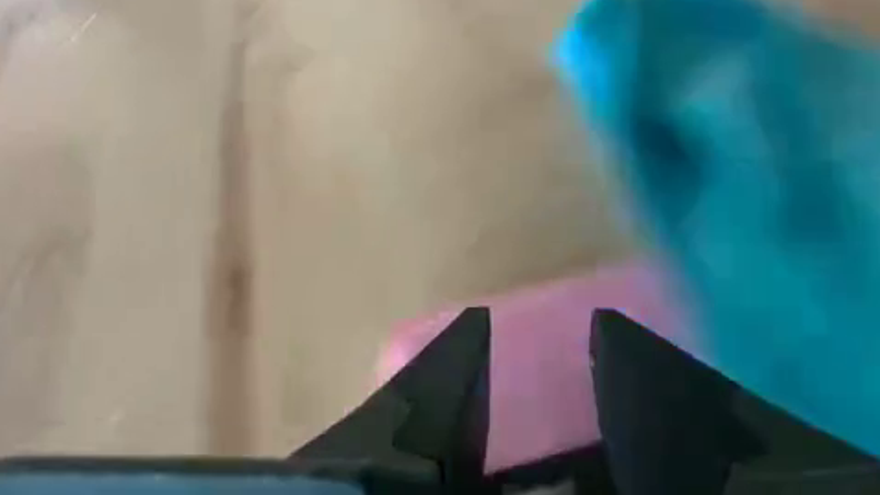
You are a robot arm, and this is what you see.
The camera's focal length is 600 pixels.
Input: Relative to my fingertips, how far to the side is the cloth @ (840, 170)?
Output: It comes to 3.4 inches to the right.
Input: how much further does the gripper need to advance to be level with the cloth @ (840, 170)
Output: Close to 2.4 inches.
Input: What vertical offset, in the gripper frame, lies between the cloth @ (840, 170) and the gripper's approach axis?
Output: Around 0.6 inches up, I think.
